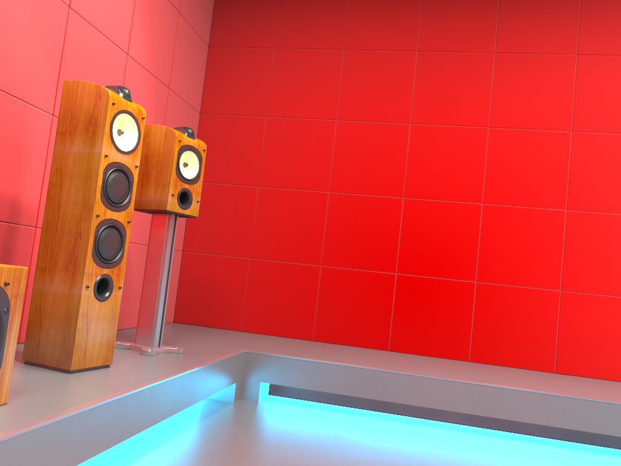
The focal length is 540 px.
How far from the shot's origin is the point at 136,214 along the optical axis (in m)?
3.14

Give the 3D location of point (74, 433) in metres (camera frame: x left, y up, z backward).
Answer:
(0.62, -0.53, -1.41)

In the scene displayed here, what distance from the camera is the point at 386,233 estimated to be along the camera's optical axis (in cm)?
353

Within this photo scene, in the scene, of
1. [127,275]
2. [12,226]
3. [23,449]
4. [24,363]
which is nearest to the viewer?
[23,449]

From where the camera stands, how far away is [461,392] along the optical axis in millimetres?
2591

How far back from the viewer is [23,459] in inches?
48.4

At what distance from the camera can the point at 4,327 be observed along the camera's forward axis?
4.47ft

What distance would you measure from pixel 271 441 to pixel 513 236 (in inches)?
80.9

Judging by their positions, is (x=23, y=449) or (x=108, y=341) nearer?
(x=23, y=449)

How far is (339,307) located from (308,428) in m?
1.23

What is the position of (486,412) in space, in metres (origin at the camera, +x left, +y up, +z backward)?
(-0.84, -0.86, -2.56)

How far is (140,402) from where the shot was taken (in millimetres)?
1751

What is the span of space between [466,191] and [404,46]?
1073mm

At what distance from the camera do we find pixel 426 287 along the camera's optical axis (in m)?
3.45

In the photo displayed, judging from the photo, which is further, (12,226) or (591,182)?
(591,182)

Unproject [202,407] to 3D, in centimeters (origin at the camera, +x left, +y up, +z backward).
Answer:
(51, -83, -255)

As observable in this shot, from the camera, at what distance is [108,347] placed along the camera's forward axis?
6.53 feet

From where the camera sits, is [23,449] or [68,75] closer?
[23,449]

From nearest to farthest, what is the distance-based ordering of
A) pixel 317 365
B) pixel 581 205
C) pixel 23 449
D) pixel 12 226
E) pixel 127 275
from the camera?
pixel 23 449, pixel 12 226, pixel 317 365, pixel 127 275, pixel 581 205

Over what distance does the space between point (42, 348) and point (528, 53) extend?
324cm

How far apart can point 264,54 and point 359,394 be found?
2441mm

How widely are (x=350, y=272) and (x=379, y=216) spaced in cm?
42

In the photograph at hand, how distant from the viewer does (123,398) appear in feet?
5.38
